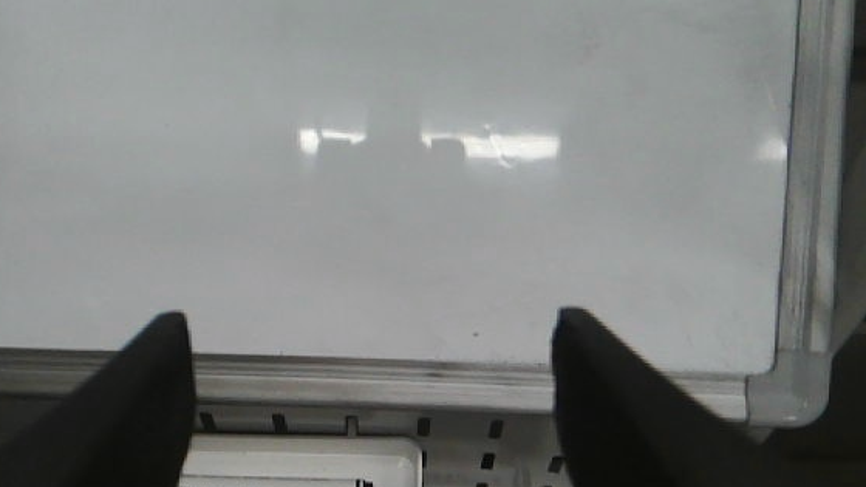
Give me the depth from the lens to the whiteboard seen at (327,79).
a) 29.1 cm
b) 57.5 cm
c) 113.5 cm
a
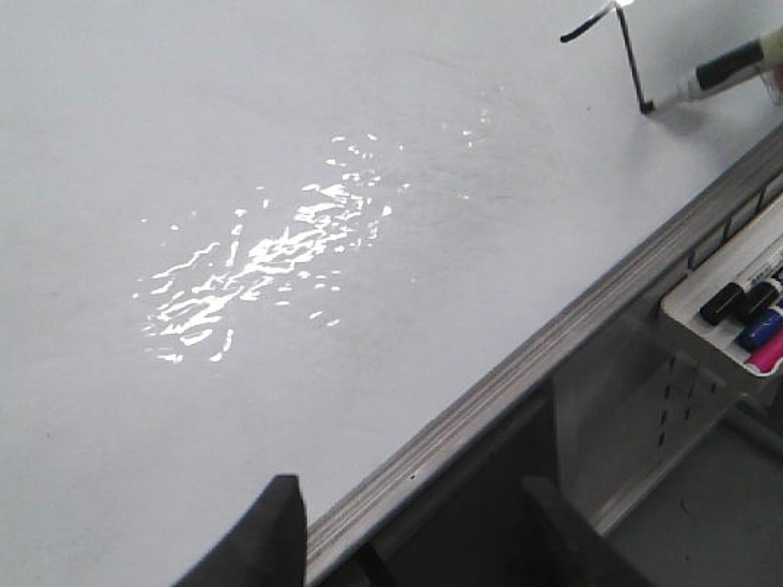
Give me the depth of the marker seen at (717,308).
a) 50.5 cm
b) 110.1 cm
a
